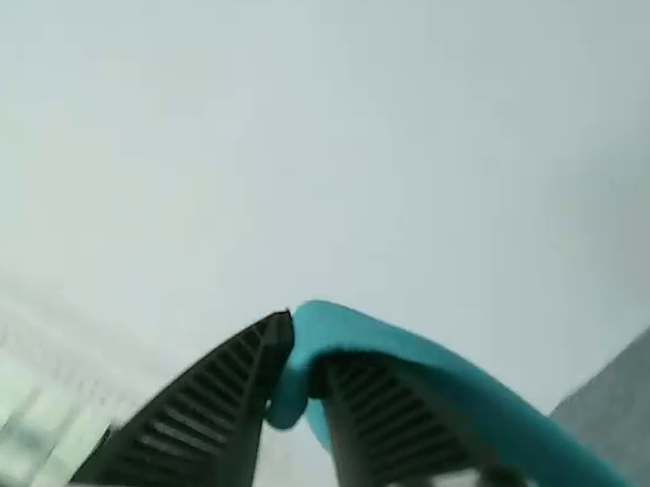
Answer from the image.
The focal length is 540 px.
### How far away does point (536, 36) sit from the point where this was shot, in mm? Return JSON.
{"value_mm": 434}

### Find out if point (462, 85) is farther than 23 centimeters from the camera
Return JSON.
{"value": true}

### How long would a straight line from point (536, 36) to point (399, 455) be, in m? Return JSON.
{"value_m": 0.43}

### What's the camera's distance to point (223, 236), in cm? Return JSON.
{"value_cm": 50}

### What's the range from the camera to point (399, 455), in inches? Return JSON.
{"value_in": 4}

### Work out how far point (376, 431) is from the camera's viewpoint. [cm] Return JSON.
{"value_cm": 10}

